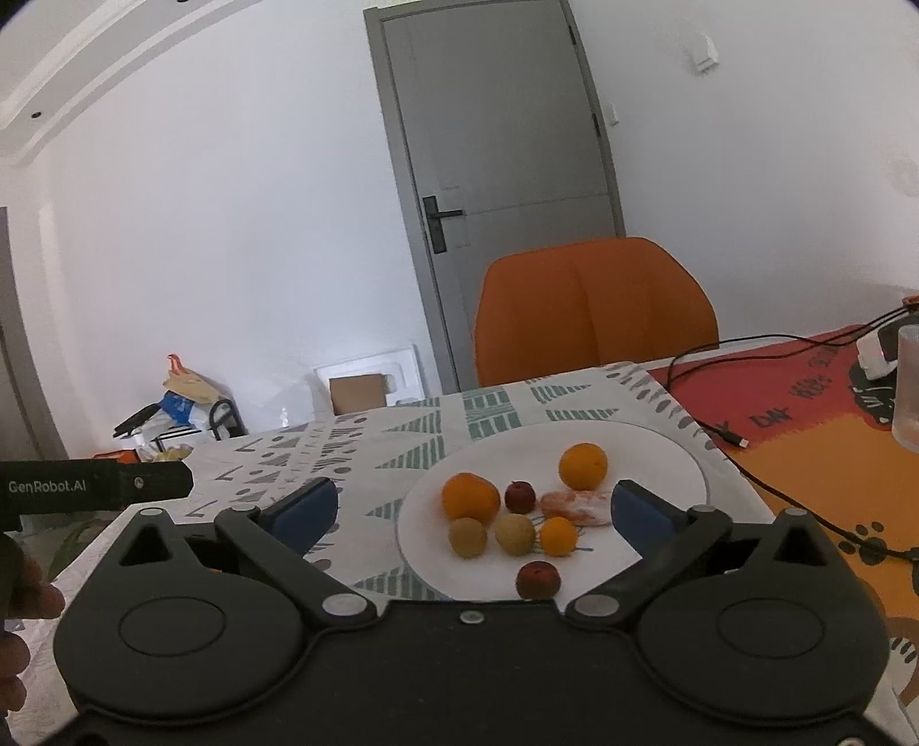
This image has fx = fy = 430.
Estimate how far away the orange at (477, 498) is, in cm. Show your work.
True span ≈ 4.2 cm
Edge pixels: (442, 494), (500, 502)
Apparent span = √((500 − 442)² + (502 − 494)²) = 59 px
Distance from the camera = focal length × true span ÷ apparent span = 430 × 4.2 ÷ 59 = 30.6 cm
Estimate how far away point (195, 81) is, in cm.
134.7
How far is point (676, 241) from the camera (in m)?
1.256
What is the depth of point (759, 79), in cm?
58.6
